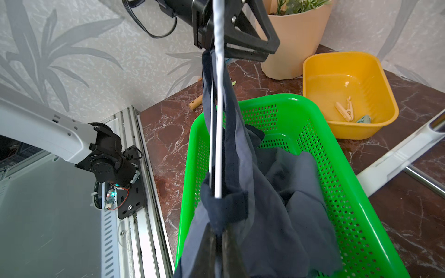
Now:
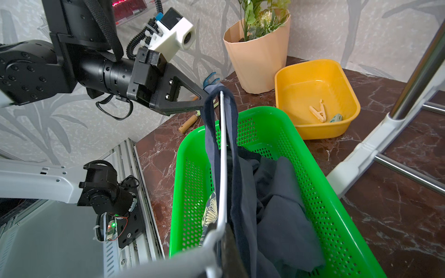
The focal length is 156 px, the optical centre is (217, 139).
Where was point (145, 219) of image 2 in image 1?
[147, 193]
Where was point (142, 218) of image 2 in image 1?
[144, 192]
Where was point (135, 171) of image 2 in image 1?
[138, 142]
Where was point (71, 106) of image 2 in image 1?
[73, 60]
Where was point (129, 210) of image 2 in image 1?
[131, 182]
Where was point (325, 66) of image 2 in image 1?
[360, 61]
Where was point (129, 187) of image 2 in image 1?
[131, 158]
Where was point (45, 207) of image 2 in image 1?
[38, 165]
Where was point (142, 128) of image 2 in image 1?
[148, 97]
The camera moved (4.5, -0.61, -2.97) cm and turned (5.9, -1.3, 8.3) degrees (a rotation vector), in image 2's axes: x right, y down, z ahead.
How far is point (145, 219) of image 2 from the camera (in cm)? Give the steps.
In image 1: (147, 193)
Lens distortion: small, but non-square pixels can throw off triangulation
Depth by eye: about 41.6 cm
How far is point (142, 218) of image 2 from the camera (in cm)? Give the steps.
In image 1: (144, 192)
Lens distortion: small, but non-square pixels can throw off triangulation
Depth by eye: about 41.7 cm
